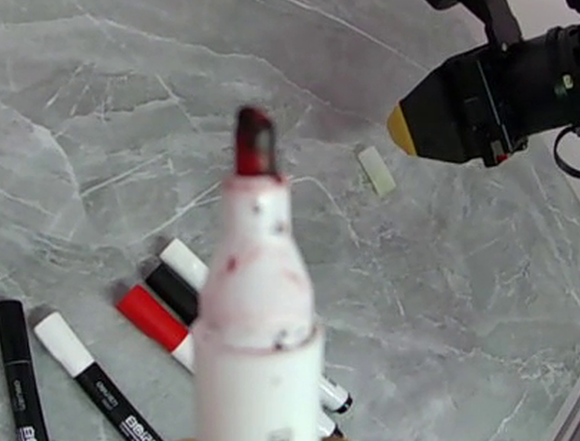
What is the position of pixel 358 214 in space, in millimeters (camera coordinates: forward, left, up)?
(440, -50, 4)

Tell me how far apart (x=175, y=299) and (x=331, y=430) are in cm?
11.7

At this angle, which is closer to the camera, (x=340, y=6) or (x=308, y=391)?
(x=308, y=391)

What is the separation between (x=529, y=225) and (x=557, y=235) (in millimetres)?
52

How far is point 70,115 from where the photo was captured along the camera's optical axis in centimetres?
34.3

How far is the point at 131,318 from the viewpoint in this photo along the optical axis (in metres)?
0.306

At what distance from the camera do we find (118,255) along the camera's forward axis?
324 mm

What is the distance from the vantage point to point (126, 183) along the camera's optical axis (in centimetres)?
34.6

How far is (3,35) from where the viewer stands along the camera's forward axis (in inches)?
13.28

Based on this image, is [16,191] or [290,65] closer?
[16,191]

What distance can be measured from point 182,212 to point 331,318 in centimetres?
11.7

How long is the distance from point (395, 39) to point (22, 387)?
1.563 ft

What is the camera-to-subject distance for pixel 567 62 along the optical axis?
0.989 ft

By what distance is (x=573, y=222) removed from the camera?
2.044ft

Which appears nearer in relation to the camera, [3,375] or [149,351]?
[3,375]

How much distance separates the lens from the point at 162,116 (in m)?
0.381

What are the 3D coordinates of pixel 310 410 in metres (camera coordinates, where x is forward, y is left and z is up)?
(0.067, -0.002, -0.022)
